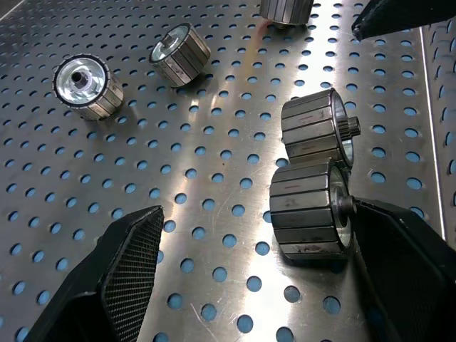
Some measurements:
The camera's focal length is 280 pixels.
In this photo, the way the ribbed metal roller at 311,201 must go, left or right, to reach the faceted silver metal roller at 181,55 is left.
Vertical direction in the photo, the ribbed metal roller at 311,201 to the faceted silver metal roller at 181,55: up.
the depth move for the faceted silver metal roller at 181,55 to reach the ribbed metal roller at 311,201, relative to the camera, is closer
